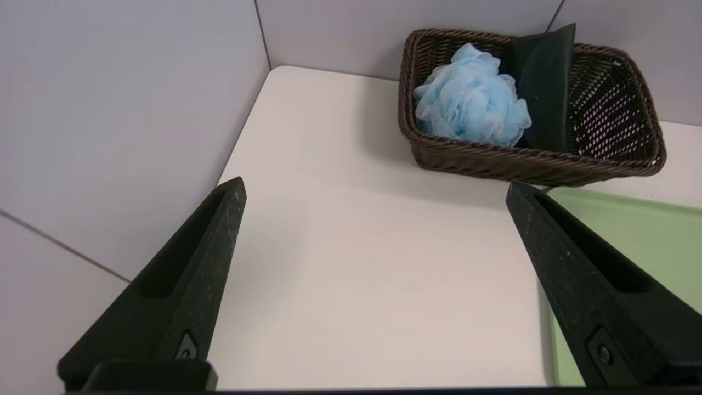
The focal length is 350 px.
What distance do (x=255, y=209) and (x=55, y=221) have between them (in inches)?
9.00

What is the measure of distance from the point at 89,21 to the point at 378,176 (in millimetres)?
341

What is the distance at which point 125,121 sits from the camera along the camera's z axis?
30.1 centimetres

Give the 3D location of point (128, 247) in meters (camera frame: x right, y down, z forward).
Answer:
(-0.212, 0.045, 0.334)

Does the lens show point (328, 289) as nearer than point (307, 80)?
Yes

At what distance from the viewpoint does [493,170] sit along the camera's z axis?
452 millimetres

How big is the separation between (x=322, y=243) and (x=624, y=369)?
379 mm

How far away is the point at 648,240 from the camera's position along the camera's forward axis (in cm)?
43.7

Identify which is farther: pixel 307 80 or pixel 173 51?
pixel 307 80

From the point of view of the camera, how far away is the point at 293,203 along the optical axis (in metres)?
0.467

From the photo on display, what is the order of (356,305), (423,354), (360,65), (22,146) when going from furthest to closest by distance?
1. (360,65)
2. (356,305)
3. (423,354)
4. (22,146)

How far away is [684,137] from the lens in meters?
0.525

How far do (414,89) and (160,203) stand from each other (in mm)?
324

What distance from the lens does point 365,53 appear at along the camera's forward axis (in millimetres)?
553

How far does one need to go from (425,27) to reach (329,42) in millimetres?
147

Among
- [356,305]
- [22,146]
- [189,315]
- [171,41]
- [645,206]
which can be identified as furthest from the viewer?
[645,206]

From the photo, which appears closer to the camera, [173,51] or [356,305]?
[173,51]

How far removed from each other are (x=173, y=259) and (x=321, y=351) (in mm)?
326

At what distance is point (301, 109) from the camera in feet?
1.817

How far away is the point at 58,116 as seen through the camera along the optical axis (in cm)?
24.0

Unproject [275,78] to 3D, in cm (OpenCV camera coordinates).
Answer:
(-12.6, -20.3, 59.0)

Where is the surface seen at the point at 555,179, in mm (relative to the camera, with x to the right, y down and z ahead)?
(262, -26, 450)

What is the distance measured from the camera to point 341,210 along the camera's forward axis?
0.462 metres
